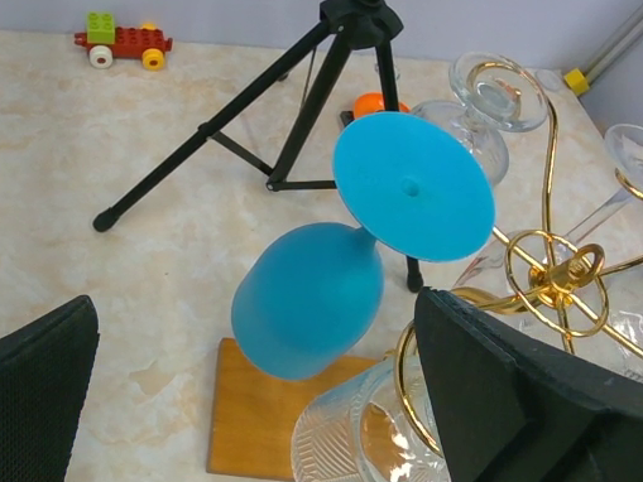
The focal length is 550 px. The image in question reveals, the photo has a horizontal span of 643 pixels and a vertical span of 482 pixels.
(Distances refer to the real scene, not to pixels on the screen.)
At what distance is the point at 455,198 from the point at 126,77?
55.2 centimetres

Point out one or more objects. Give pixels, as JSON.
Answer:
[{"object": "blue glass", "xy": [312, 297]}]

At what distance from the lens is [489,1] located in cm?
83.2

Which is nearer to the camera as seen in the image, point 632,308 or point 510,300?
point 510,300

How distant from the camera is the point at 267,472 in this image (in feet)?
1.552

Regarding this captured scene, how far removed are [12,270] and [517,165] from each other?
69.2cm

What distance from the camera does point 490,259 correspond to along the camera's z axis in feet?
0.914

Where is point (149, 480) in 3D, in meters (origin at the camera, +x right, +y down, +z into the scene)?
(-0.145, 0.202, 0.449)

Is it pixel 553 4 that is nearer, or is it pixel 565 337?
pixel 565 337

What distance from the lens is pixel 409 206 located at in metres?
0.230

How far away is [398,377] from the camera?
19.5cm

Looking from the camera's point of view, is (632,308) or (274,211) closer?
(632,308)

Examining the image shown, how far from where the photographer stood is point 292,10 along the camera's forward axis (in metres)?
0.741

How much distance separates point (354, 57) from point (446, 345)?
770 mm

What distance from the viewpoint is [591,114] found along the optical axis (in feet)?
3.451

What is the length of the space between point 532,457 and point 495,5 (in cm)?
87.4

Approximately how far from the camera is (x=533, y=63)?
987 millimetres

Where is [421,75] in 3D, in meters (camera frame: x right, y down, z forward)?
(0.154, -0.262, 0.875)
